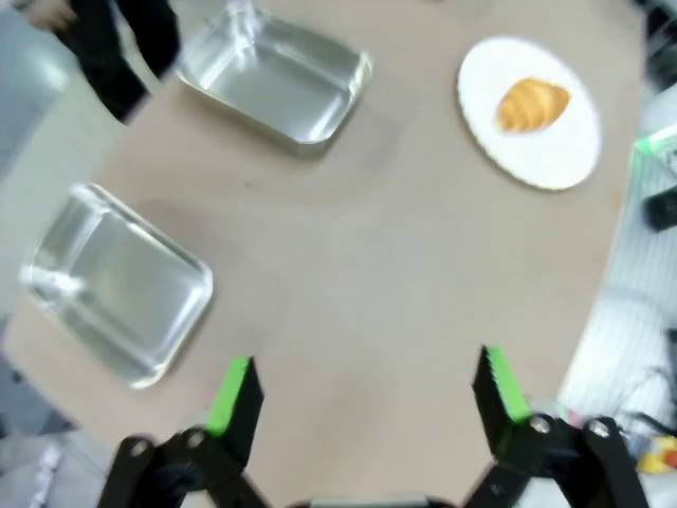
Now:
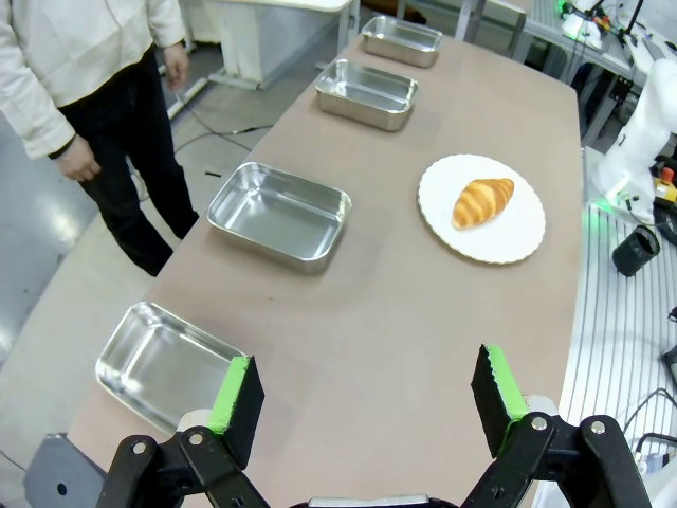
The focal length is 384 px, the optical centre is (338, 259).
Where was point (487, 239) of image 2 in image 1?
[529, 153]
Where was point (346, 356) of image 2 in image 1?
[336, 271]
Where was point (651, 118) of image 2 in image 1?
out of view
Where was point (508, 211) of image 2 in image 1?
[558, 125]
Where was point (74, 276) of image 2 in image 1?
[53, 132]
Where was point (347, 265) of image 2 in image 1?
[354, 151]
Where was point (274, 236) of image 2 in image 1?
[264, 102]
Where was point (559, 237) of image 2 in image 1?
[607, 172]
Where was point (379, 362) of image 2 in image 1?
[376, 285]
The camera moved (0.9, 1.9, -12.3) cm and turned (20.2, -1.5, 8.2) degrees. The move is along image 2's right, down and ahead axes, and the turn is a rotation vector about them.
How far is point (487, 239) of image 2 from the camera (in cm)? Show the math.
Same point in image 1: (529, 153)
Lens distortion: too large to triangulate
Estimated depth ~ 56.9 cm
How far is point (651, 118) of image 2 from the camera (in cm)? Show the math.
Same point in image 1: out of view, so can't triangulate
Estimated depth ~ 60.5 cm
